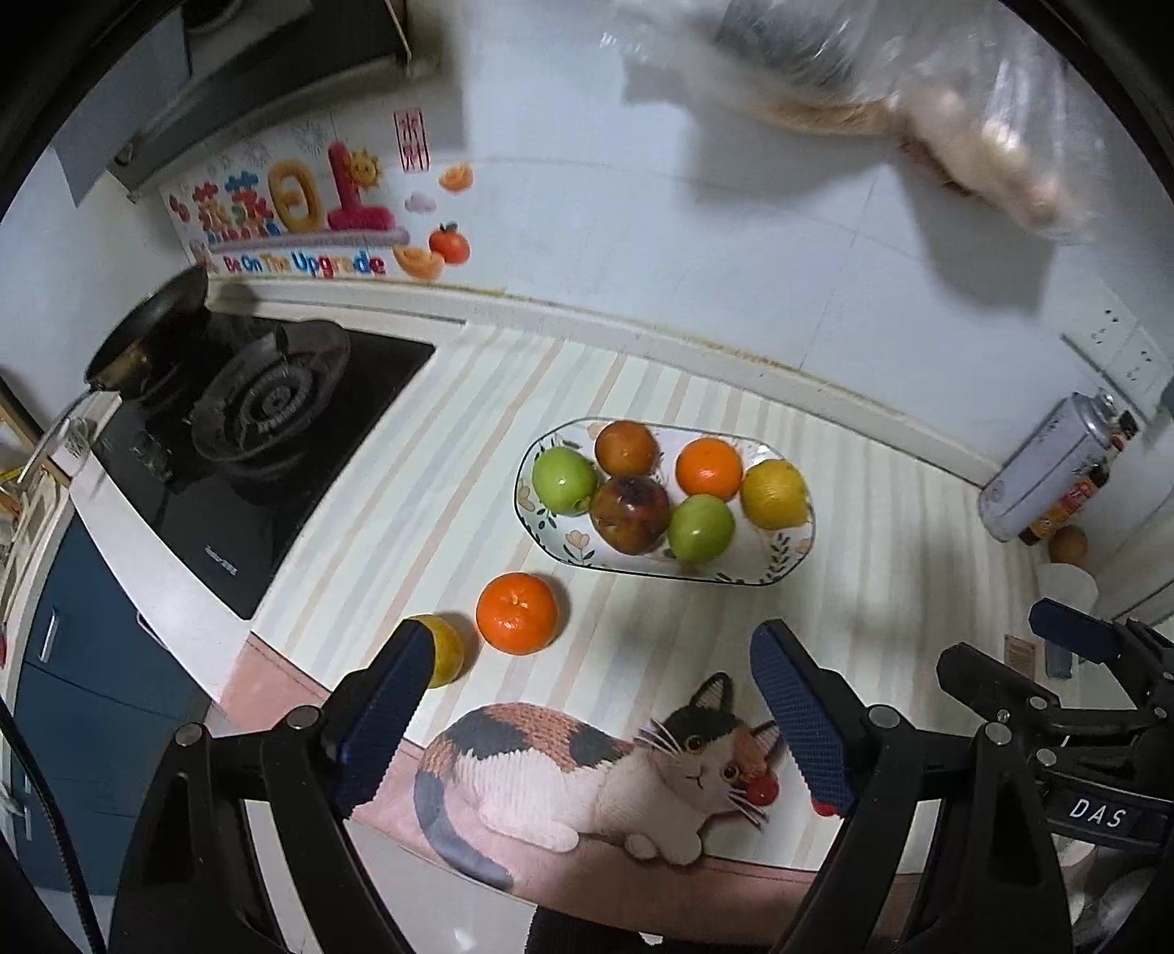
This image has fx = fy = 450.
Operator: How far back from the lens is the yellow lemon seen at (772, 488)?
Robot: About 36.4 centimeters.
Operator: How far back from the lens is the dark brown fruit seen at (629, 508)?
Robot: About 34.7 centimeters.
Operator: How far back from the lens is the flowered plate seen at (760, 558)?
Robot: About 38.8 centimeters.
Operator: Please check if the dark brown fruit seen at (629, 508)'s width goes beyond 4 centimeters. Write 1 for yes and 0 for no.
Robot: 1
